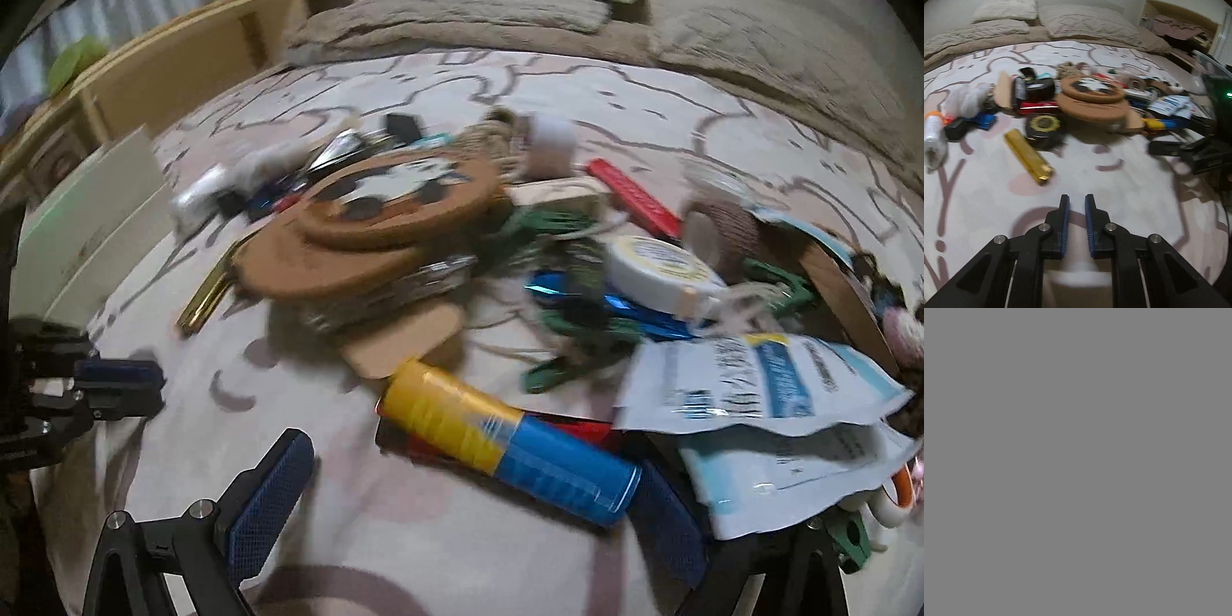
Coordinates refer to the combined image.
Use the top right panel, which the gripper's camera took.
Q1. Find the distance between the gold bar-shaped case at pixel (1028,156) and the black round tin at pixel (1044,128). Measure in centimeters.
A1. Approximately 3.7 centimeters

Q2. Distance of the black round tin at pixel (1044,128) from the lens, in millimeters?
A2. Approximately 157 millimeters

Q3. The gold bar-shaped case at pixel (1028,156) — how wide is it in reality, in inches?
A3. Approximately 0.8 inches

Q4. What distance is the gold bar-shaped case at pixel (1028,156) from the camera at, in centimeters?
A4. Approximately 14.2 centimeters

